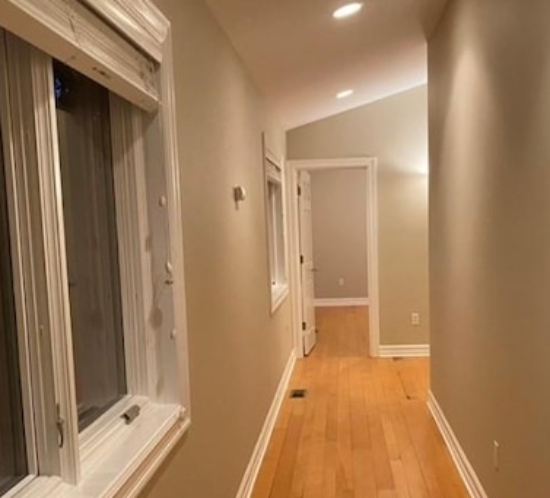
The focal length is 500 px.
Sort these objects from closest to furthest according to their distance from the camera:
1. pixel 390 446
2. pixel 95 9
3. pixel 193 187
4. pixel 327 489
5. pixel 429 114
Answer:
pixel 95 9 → pixel 193 187 → pixel 327 489 → pixel 390 446 → pixel 429 114

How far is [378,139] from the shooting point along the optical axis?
5.40m

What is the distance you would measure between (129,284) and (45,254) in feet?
1.68

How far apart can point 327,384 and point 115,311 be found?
329cm

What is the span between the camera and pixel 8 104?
1109 mm

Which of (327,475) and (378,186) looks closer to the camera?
(327,475)

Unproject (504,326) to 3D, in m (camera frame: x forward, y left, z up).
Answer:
(1.97, -0.97, -0.33)

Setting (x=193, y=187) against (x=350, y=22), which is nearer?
(x=193, y=187)

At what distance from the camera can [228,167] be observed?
2612 millimetres

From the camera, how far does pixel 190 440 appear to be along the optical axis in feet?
5.72

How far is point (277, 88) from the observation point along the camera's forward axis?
3838 mm

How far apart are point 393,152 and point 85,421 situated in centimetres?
463

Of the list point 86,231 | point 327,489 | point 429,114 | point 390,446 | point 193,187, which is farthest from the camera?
point 429,114

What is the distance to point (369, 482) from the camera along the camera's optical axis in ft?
8.85

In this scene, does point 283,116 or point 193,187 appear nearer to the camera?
point 193,187

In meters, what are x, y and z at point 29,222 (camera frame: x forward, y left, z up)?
(1.12, 0.51, 0.05)

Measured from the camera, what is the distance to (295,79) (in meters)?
3.70

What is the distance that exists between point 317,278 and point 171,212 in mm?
7536

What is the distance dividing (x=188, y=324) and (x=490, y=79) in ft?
5.49

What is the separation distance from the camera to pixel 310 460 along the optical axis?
304cm

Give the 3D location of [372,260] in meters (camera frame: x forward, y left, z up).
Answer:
(5.35, -1.08, -0.13)

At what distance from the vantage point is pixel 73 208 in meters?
1.43

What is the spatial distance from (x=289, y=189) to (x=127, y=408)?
4.14 metres
